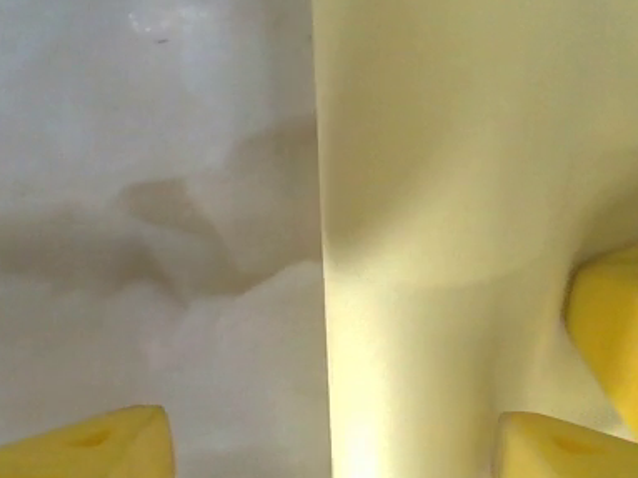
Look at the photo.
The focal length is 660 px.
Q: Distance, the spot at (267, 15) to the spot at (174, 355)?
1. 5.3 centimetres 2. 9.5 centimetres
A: 1
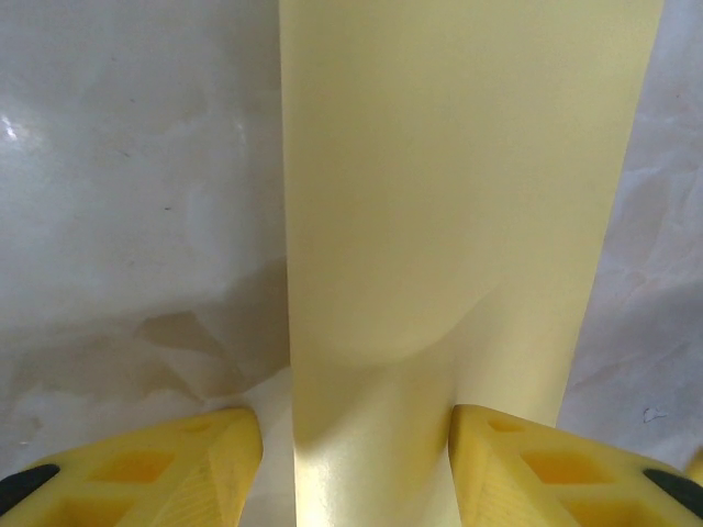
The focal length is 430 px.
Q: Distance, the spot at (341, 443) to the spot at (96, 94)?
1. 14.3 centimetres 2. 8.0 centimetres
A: 2
